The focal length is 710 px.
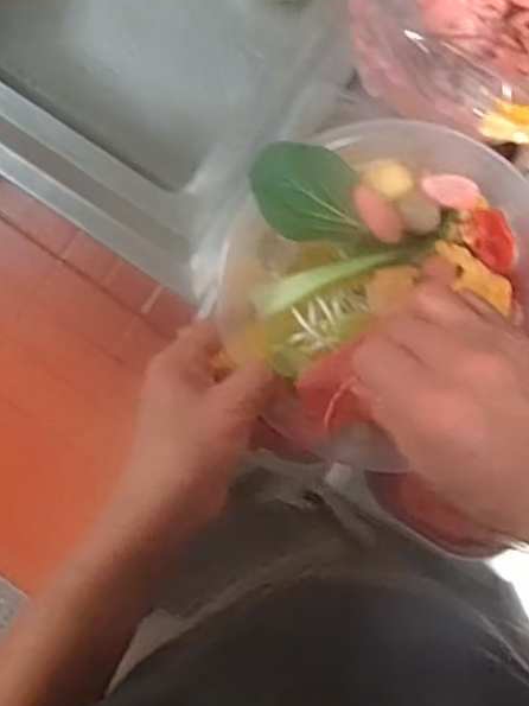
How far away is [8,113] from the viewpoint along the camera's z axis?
0.68 metres

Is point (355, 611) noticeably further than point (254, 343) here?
No

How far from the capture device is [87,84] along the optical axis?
931 mm

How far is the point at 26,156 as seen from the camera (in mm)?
671

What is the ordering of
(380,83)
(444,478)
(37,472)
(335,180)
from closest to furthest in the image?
(444,478)
(335,180)
(380,83)
(37,472)

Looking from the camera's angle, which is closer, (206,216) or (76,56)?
(206,216)

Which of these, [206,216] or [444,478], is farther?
[206,216]

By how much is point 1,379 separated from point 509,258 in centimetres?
133.6

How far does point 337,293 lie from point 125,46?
617 millimetres

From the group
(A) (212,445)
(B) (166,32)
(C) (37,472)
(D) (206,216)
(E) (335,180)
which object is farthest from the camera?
(C) (37,472)

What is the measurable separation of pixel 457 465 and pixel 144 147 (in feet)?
2.39

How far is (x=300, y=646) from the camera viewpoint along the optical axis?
353 mm

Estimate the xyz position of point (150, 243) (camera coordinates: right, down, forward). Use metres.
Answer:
(-0.106, -0.104, 0.676)

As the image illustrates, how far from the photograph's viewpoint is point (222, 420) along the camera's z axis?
1.364 ft

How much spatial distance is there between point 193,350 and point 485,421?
199 mm

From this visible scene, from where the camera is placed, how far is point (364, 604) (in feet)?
1.27

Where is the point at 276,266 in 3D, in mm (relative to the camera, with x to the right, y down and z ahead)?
(9, -59, 481)

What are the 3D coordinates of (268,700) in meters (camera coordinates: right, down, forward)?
(0.003, 0.146, 0.319)

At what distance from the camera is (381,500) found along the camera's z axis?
0.60 meters

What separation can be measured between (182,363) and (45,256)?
3.904 ft

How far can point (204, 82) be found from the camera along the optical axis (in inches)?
36.38

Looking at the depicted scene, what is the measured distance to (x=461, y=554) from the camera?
1.954ft

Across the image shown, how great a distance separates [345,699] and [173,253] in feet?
1.44
